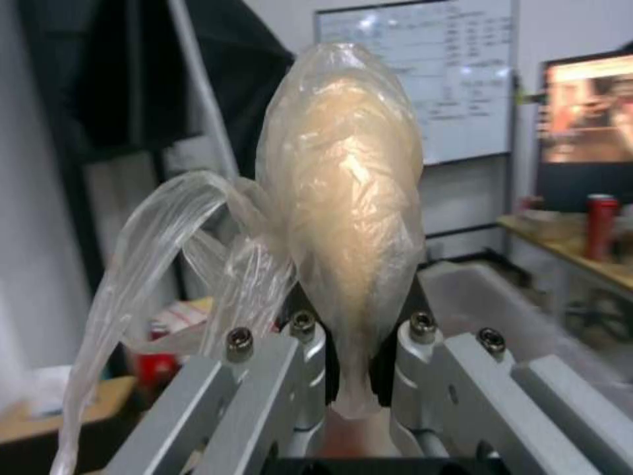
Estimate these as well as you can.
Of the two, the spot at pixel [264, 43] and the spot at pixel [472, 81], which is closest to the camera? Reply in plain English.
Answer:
It's the spot at pixel [264, 43].
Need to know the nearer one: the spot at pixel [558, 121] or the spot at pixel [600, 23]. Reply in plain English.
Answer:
The spot at pixel [558, 121], it seems.
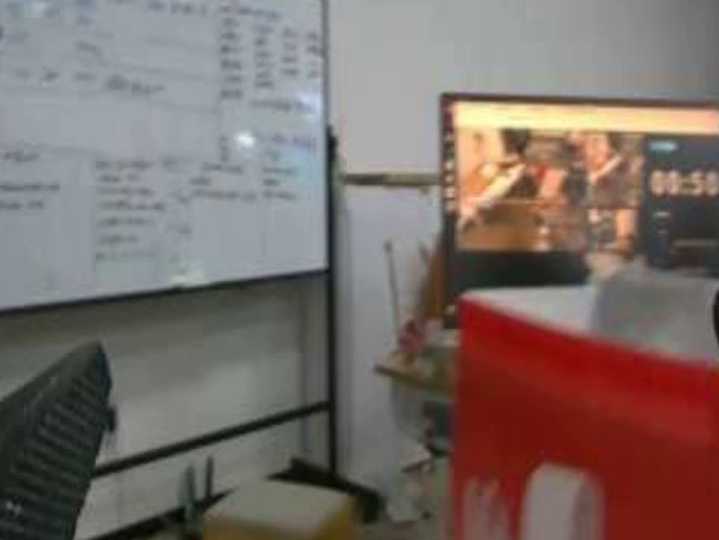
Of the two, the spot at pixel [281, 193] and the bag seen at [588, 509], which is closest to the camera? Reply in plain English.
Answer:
It's the bag seen at [588, 509].
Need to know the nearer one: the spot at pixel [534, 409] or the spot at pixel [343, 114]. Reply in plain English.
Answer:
The spot at pixel [534, 409], it seems.
